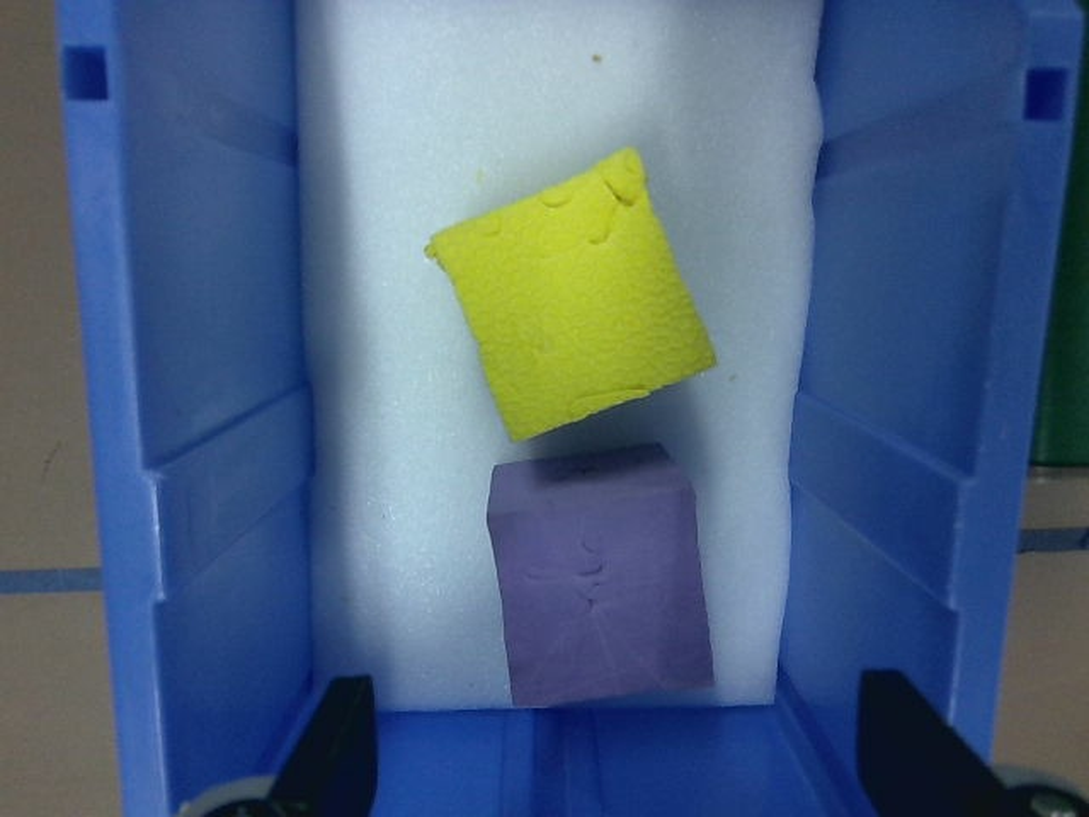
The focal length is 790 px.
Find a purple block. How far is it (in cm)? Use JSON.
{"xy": [596, 528], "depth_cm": 22.3}
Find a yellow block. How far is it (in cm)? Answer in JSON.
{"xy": [575, 302], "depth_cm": 20.7}
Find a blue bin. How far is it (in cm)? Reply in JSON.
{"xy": [946, 94], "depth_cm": 18.6}
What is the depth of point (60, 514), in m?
0.313
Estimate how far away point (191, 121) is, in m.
0.191
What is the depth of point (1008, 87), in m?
0.162
